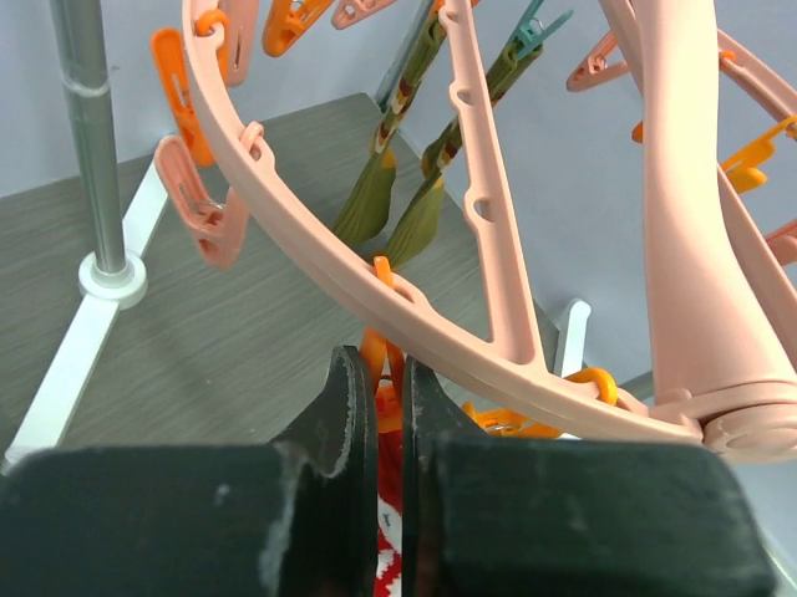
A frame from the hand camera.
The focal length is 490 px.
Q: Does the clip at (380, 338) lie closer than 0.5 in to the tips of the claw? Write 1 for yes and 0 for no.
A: 0
